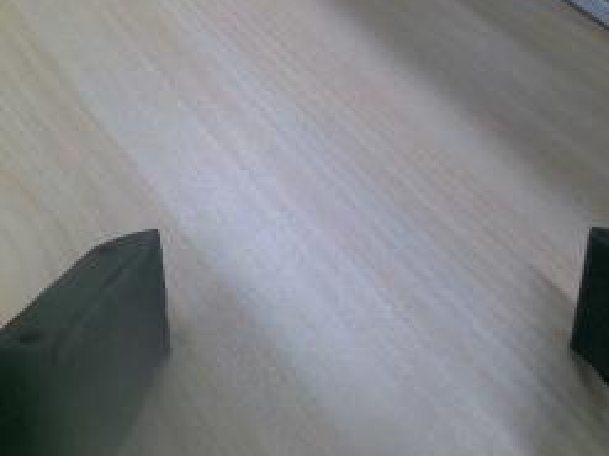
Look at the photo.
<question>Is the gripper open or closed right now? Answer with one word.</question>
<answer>Open</answer>
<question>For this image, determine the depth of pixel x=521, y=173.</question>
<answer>approx. 0.118 m</answer>
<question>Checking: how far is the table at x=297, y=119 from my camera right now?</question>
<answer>approx. 0.128 m</answer>
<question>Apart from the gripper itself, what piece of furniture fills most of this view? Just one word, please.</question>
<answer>Table</answer>
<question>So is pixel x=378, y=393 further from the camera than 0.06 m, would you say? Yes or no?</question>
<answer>yes</answer>
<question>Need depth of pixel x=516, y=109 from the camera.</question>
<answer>approx. 0.127 m</answer>
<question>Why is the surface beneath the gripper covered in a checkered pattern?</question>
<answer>It isn't checkered; the surface has a streaky, light wood grain.</answer>
